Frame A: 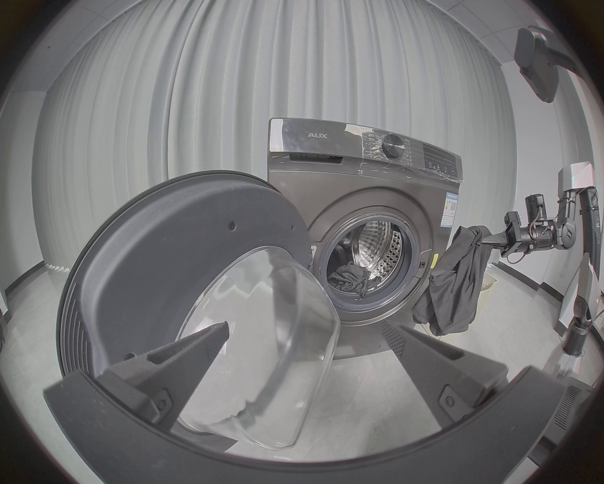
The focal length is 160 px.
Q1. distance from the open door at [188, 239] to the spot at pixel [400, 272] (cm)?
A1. ~60.4 centimetres.

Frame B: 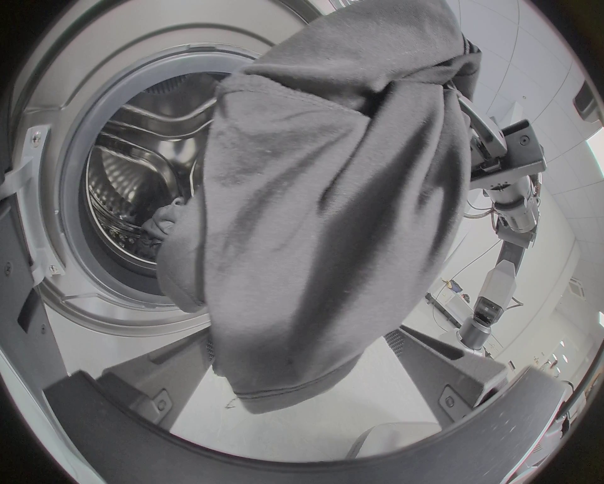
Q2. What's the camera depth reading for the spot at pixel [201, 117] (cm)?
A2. ~27.1 centimetres.

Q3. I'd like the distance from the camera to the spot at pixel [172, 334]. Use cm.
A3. ~21.5 centimetres.

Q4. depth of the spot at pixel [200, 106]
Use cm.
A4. ~25.7 centimetres.

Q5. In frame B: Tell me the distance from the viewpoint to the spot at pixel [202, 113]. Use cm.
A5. ~26.8 centimetres.

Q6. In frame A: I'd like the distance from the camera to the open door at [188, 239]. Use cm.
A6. ~10.3 centimetres.

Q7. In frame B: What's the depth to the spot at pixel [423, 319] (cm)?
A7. ~146.9 centimetres.

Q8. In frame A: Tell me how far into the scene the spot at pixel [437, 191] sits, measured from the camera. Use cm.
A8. ~38.3 centimetres.

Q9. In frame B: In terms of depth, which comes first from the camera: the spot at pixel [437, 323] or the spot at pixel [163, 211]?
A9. The spot at pixel [163, 211].

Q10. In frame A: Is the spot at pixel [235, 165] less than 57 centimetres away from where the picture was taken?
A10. Nope.

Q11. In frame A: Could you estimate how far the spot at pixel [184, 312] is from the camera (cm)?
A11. ~10.4 centimetres.

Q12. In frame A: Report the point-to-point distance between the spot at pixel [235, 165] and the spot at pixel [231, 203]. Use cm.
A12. ~83.8 centimetres.

